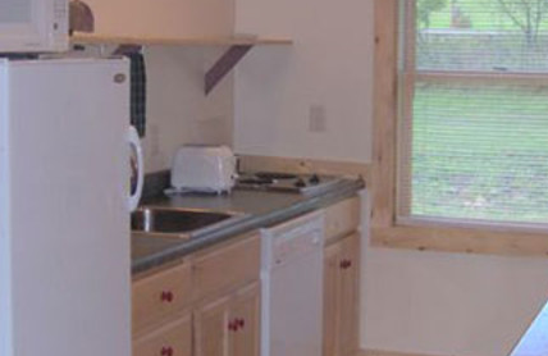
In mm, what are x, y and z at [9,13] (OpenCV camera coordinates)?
(-682, -424, 2895)

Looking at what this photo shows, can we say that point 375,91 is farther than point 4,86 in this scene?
Yes

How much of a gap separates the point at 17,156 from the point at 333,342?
262 centimetres

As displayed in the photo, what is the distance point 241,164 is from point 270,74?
0.45 metres

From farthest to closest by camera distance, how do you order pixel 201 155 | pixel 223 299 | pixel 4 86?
pixel 201 155 > pixel 223 299 > pixel 4 86

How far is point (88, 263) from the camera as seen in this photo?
2.89 meters

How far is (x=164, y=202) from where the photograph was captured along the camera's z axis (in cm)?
442

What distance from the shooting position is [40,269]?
8.83ft

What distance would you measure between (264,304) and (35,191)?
1.66m

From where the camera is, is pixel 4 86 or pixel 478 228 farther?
pixel 478 228

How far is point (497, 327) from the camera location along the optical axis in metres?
5.11

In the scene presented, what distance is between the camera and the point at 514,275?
506cm

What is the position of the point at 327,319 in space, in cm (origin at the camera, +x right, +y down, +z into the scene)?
(23, 60, 486)

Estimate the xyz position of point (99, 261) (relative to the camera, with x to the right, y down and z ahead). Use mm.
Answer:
(-452, 217, 2934)

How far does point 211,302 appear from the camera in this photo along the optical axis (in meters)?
3.76

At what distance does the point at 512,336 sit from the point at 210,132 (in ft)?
5.38

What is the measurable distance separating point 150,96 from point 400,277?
1.48 m

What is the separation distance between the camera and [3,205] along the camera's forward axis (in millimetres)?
2576

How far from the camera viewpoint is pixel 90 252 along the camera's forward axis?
289 cm

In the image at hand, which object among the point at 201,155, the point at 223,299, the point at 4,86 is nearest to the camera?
the point at 4,86

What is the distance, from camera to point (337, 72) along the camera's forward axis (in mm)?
5229

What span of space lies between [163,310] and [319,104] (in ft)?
6.85
